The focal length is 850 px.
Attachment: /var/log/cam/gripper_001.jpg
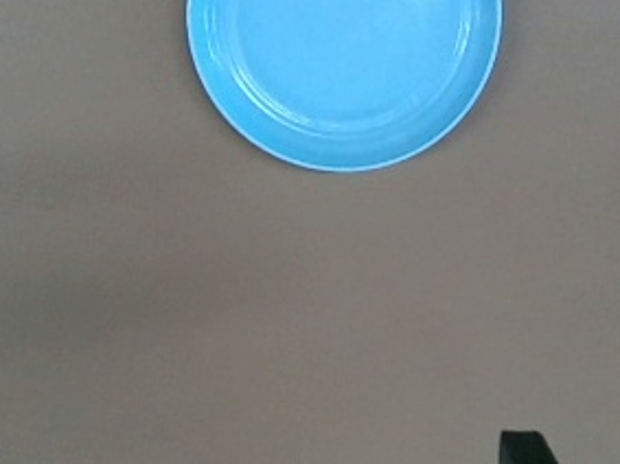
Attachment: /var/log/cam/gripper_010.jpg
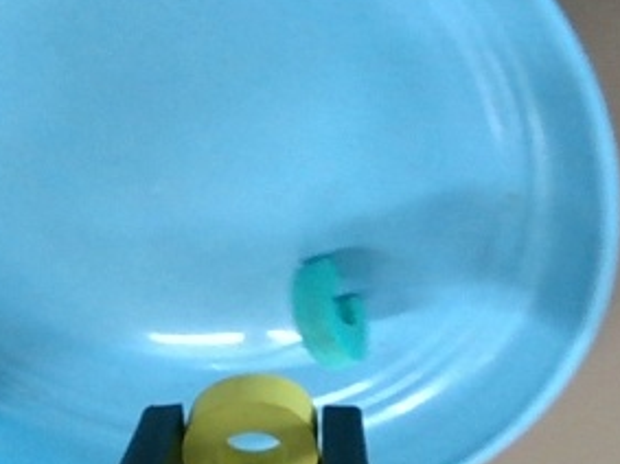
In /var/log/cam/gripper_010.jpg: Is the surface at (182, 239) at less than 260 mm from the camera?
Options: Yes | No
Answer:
Yes
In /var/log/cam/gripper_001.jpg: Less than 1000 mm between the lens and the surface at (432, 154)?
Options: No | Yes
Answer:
Yes
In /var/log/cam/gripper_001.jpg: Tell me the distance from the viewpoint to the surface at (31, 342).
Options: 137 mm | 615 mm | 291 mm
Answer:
615 mm
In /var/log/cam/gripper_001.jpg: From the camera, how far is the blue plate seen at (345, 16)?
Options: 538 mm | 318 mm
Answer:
538 mm
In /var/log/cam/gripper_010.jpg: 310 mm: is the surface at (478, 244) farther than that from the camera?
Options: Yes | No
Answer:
No
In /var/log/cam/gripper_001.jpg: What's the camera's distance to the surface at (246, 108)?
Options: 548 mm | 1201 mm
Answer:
548 mm
